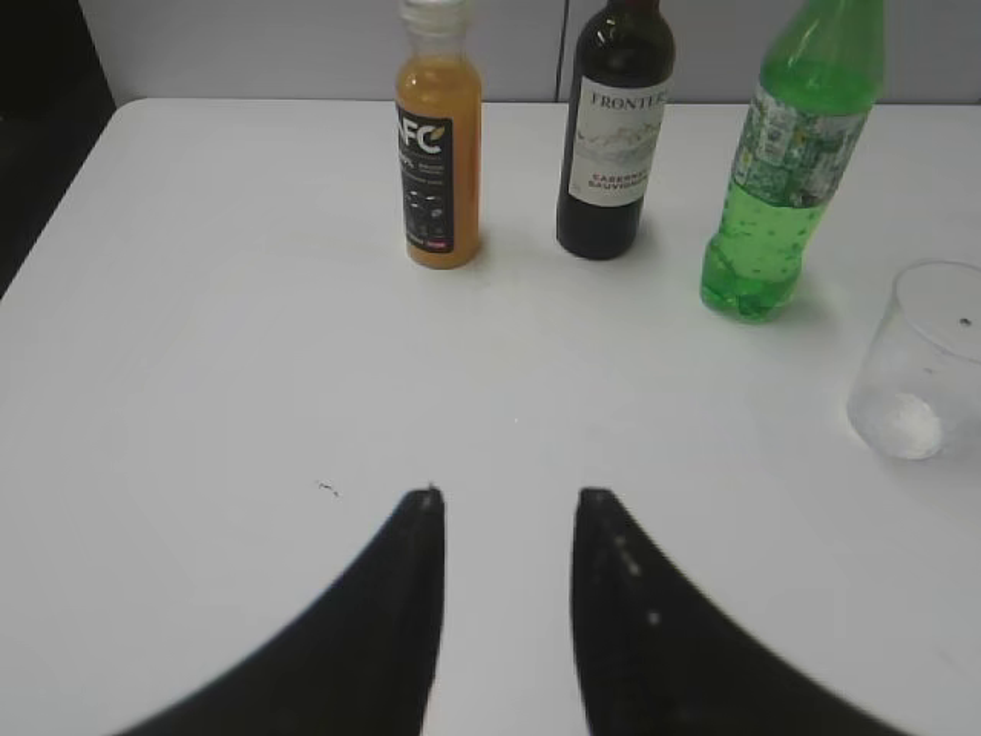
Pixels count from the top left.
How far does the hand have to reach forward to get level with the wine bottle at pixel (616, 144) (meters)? The wine bottle at pixel (616, 144): 0.386 m.
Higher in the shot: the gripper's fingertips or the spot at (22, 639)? The gripper's fingertips are higher in the shot.
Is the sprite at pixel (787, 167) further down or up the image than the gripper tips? The sprite at pixel (787, 167) is further up in the image.
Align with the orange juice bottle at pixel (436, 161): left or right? Left!
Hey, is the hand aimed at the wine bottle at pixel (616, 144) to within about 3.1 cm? No
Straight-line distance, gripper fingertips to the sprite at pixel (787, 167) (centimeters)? I estimate 35.9 cm.
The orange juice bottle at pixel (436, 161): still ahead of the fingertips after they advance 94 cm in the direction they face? No
